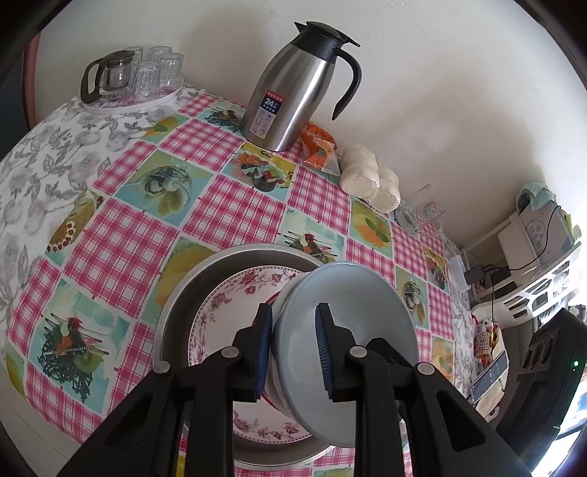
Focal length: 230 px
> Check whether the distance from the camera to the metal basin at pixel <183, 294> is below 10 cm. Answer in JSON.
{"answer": false}
